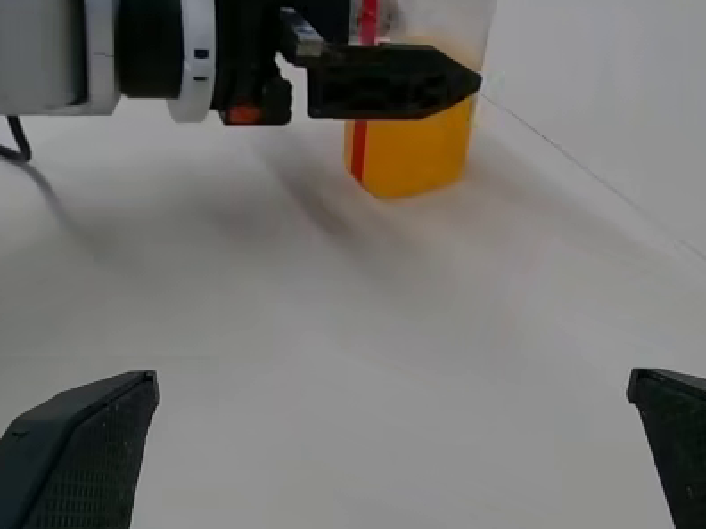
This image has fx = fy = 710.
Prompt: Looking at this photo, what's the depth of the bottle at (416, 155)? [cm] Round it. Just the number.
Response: 35

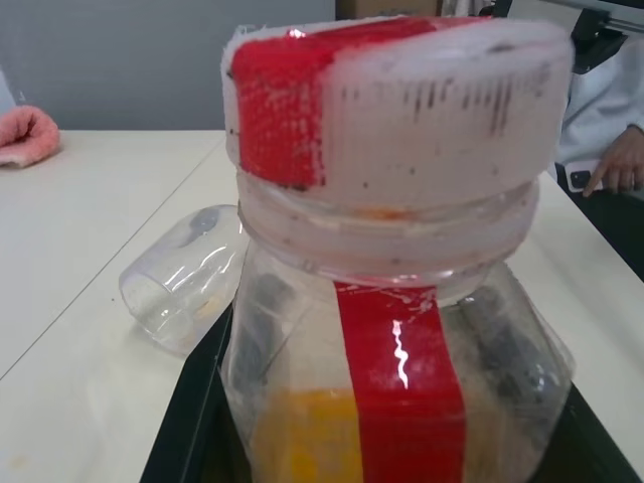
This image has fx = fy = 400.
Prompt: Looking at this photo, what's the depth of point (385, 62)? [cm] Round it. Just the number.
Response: 7

